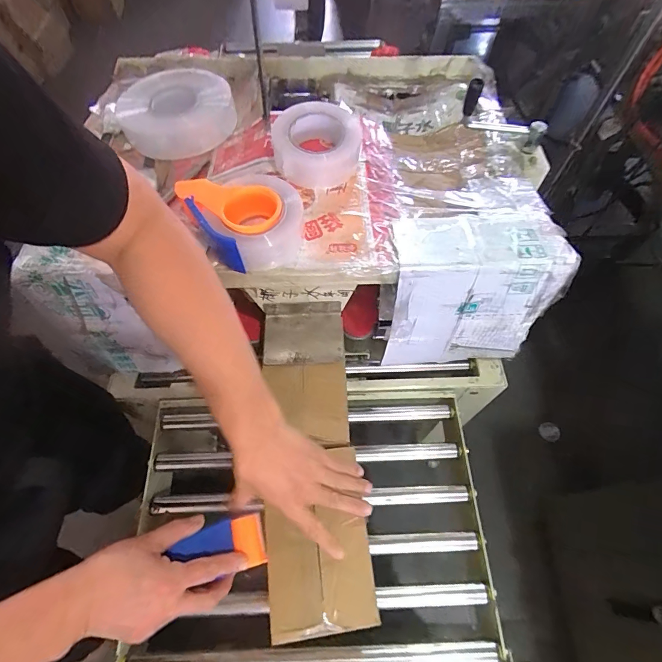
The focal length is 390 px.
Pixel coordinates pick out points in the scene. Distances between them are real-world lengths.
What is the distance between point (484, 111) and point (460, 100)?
53mm

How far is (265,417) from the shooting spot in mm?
415

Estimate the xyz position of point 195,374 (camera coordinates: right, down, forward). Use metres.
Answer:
(-0.139, 0.045, 0.398)

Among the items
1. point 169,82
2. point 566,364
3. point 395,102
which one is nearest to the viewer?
point 169,82

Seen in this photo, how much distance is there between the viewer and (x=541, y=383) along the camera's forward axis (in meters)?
1.684

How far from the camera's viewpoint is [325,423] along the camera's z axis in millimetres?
545

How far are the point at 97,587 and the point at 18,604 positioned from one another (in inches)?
2.33

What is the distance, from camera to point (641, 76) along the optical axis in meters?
0.895

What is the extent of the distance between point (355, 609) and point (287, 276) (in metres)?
0.406

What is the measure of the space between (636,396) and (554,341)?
1.097 feet

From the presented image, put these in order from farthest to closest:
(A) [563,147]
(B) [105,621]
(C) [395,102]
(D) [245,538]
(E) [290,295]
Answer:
(A) [563,147]
(C) [395,102]
(E) [290,295]
(D) [245,538]
(B) [105,621]

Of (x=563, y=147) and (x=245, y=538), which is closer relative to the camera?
(x=245, y=538)

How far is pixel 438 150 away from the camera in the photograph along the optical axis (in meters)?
0.678

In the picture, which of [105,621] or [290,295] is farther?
[290,295]

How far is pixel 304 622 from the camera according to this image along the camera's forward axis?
0.436m

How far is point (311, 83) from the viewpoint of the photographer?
64.2 centimetres

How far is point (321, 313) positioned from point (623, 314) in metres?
1.276

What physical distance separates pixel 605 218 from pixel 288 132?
1216 millimetres

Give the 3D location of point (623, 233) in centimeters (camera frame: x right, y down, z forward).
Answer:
(99.4, -33.2, 131.7)

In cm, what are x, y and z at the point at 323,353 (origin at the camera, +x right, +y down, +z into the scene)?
(-1.1, 3.3, 57.3)

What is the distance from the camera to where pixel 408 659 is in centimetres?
53.5

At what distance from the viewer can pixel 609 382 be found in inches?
59.30

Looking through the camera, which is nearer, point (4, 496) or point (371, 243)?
point (4, 496)
